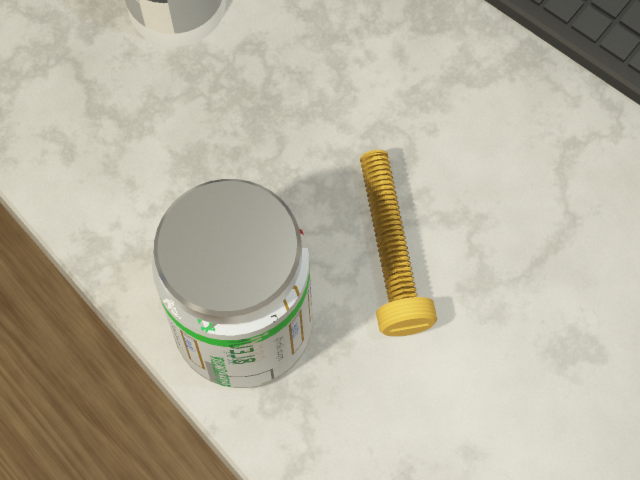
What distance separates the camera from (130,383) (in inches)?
66.36

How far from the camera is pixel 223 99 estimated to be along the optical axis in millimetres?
839

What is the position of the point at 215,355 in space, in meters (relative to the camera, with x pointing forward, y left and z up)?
(0.723, 0.050, -0.055)

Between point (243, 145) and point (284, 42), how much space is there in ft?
0.221

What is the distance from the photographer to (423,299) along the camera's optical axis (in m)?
0.766

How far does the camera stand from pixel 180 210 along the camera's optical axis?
2.267 ft

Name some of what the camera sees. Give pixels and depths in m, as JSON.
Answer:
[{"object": "jar", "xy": [234, 282], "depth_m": 0.678}]

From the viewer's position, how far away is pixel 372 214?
79.6 cm

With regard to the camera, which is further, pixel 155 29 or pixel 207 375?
pixel 155 29

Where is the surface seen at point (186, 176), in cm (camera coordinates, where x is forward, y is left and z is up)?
(82.3, 7.3, 3.5)

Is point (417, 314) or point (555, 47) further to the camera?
point (555, 47)

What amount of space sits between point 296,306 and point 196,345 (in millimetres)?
54

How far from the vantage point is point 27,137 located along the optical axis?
0.833m

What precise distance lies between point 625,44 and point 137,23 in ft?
0.888

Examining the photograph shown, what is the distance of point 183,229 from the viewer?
0.687m

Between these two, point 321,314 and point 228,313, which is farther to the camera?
point 321,314

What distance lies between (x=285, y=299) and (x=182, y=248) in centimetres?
5.3

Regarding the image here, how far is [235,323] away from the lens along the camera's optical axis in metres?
0.683
